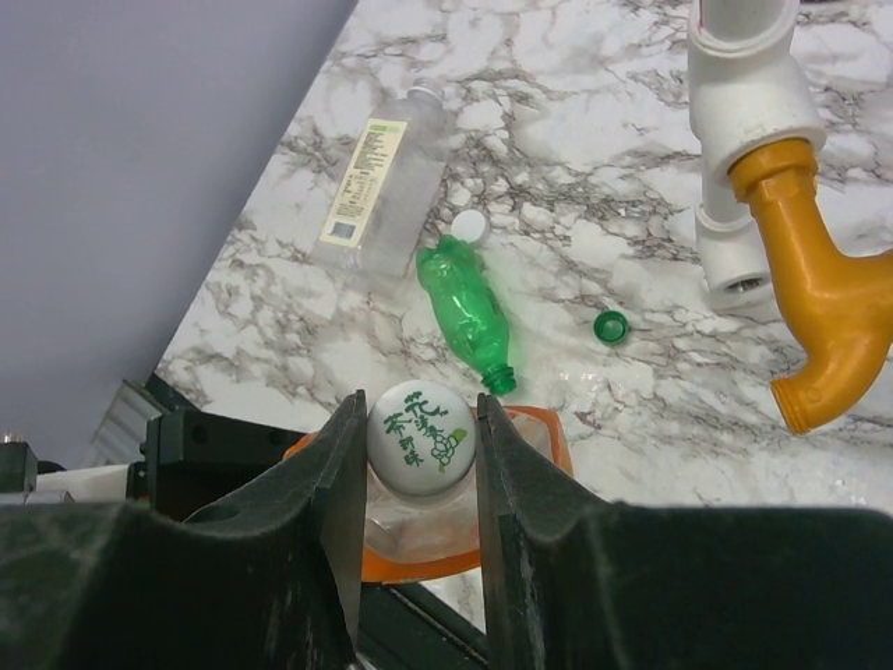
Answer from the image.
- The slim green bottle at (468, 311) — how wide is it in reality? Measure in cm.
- roughly 5.8 centimeters
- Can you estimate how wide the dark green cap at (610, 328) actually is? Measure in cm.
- roughly 3.1 centimeters
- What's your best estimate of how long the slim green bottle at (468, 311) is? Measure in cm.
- roughly 15.6 centimeters
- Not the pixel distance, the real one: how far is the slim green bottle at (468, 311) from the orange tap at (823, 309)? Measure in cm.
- roughly 34.0 centimeters
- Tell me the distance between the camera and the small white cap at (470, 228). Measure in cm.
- roughly 56.8 centimeters
